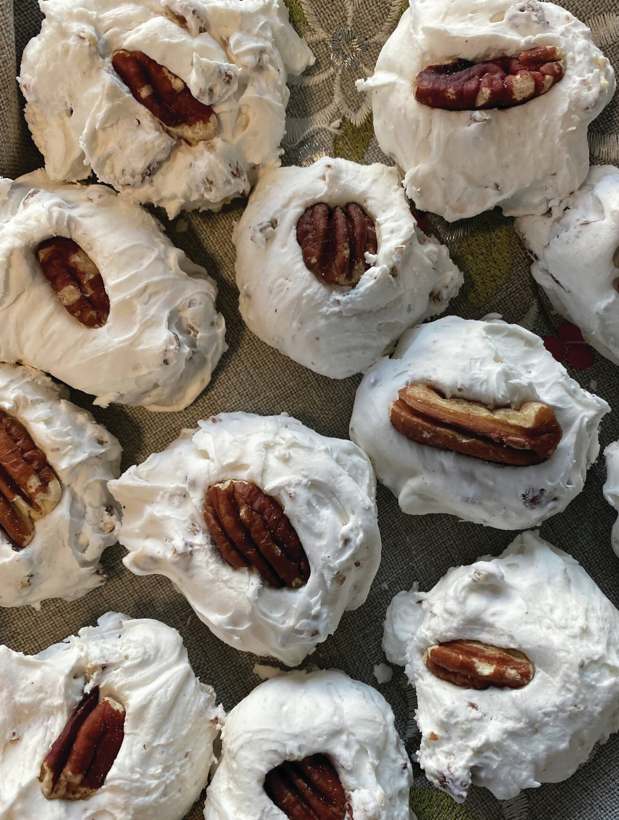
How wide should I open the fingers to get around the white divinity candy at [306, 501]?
5.2 cm wide.
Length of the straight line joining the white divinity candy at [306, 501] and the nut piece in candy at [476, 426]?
~3.5 cm
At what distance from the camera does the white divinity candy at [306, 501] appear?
Its depth is about 17.6 cm.
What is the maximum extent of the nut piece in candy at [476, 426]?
around 3.2 cm
